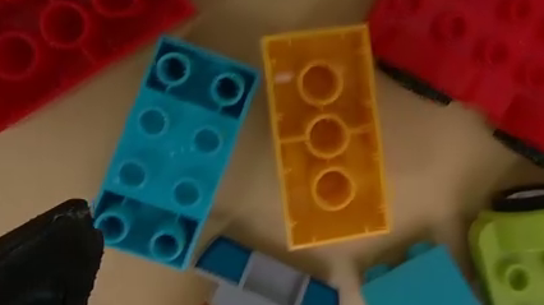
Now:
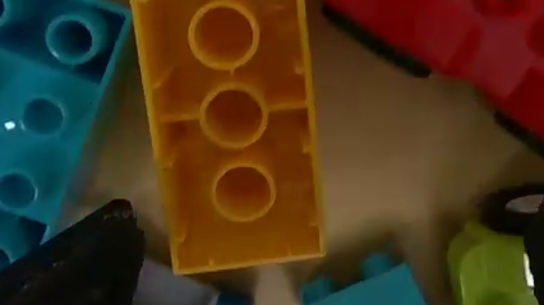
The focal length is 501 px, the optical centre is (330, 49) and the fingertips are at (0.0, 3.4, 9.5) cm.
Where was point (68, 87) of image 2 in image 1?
[220, 122]
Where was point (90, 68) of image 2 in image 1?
[231, 109]
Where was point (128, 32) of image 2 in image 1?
[258, 84]
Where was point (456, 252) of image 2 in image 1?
[475, 231]
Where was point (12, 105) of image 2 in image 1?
[187, 134]
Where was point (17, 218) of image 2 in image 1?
[178, 217]
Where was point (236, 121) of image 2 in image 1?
[327, 141]
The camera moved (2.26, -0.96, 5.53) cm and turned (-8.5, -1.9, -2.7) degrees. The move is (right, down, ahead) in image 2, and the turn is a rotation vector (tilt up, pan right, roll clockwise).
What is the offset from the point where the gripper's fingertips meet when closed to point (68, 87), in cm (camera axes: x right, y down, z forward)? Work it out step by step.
Same point in image 1: (220, 122)
Lens distortion: small
Without the rotation = (220, 122) rotated by (8.5, 1.9, 2.7) degrees = (237, 42)
Parallax in x = 237 - 68 = 169 px
Pixels from centre = 237 - 330 = -93 px
Depth = (focal length * move right - pixels from centre * move ahead) / parallax = (501 * 2.26 - (-93) * 5.53) / 169 = (1132.26 - (-514.29)) / 169 = 1646.55 / 169 = 9.7 cm
Right of the camera = (x - centre x) * depth / focal length = (68 - 330) * 9.7 / 501 = -5.1 cm
Down from the camera = (y - centre y) * depth / focal length = (87 - 49) * 9.7 / 501 = 0.7 cm
From the fingertips = (right, down, depth) - fingertips = (-5.1, 0.7, 9.7) - (0.0, 3.4, 9.5) = (-5.1, -2.7, 0.2) cm
If I closed now, would that point be between the fingertips? no
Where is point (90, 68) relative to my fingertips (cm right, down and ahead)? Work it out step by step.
Same point in image 1: (231, 109)
Lens distortion: small
Without the rotation = (231, 109) rotated by (8.5, 1.9, 2.7) degrees = (248, 30)
Parallax in x = 248 - 90 = 158 px
Pixels from centre = 248 - 330 = -82 px
Depth = (focal length * move right - pixels from centre * move ahead) / parallax = (501 * 2.26 - (-82) * 5.53) / 158 = (1132.26 - (-453.46)) / 158 = 1585.72 / 158 = 10.0 cm
Right of the camera = (x - centre x) * depth / focal length = (90 - 330) * 10.0 / 501 = -4.8 cm
Down from the camera = (y - centre y) * depth / focal length = (68 - 49) * 10.0 / 501 = 0.4 cm
From the fingertips = (right, down, depth) - fingertips = (-4.8, 0.4, 10.0) - (0.0, 3.4, 9.5) = (-4.8, -3.0, 0.5) cm
If I closed now, would that point be between the fingertips? no
